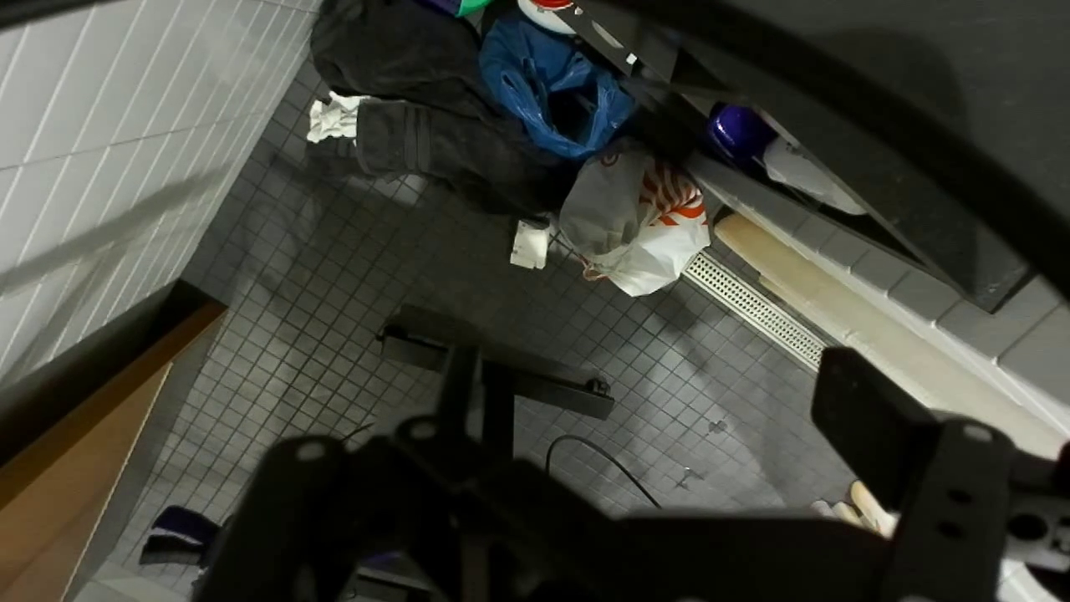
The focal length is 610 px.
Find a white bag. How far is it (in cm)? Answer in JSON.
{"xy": [633, 211], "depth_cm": 119.1}
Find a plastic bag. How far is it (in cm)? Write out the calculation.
Pixel: (532, 65)
Edges: (524, 122), (576, 50)
Apparent size = √((576 − 524)² + (122 − 50)²) = 89 px
Physical size ≈ 16.8 cm
Distance from the camera = focal length × physical size ÷ apparent size = 610 × 16.8 ÷ 89 = 115.1 cm
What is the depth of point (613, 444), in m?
1.76
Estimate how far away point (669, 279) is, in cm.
141.4
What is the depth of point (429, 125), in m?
1.32
